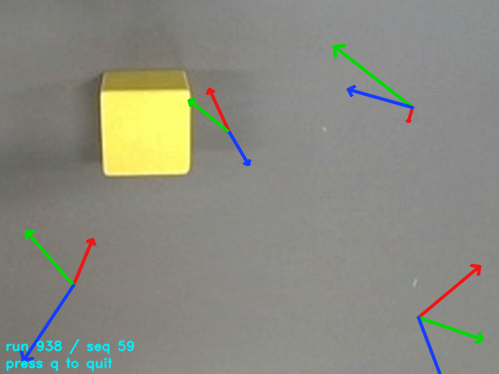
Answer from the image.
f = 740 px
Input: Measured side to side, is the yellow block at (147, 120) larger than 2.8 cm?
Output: yes
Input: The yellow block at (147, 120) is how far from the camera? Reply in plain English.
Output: The estimated depth of the yellow block at (147, 120) from the camera is 40.8 cm.
